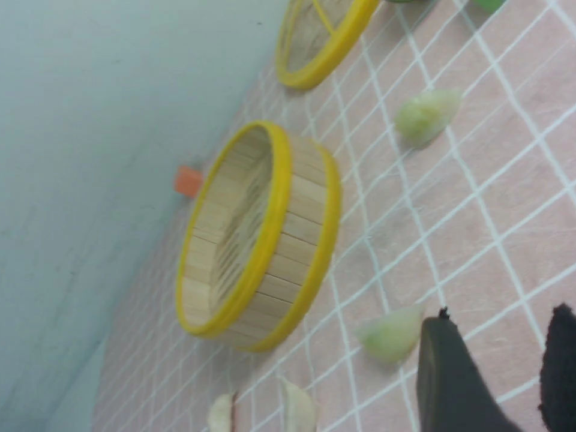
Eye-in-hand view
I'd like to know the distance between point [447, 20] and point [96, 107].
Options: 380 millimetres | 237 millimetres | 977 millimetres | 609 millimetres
609 millimetres
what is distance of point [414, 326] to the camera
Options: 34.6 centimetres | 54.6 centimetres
34.6 centimetres
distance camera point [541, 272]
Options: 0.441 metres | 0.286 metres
0.286 metres
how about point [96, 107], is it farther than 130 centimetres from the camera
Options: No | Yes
No
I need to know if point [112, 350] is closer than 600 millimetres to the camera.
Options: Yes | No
No
